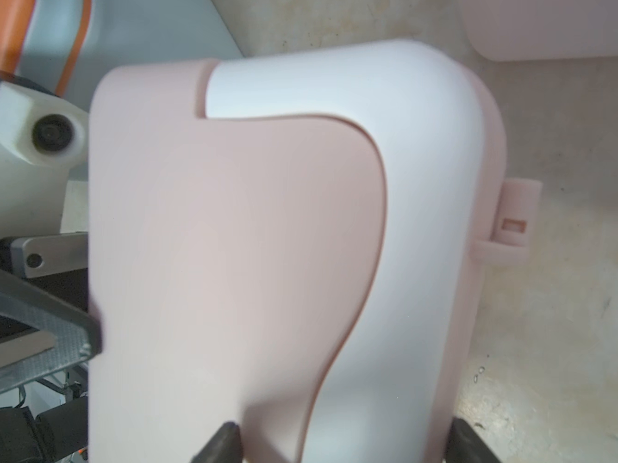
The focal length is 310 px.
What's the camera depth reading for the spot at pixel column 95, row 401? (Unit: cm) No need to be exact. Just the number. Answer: 14
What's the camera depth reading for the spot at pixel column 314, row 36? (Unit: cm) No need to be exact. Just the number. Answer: 25
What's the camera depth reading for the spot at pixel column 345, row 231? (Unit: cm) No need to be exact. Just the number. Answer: 7
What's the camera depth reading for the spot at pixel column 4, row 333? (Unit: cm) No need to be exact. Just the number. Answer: 14
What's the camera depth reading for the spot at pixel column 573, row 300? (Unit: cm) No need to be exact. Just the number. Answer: 16
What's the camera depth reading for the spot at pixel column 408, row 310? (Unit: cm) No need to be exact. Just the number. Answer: 7
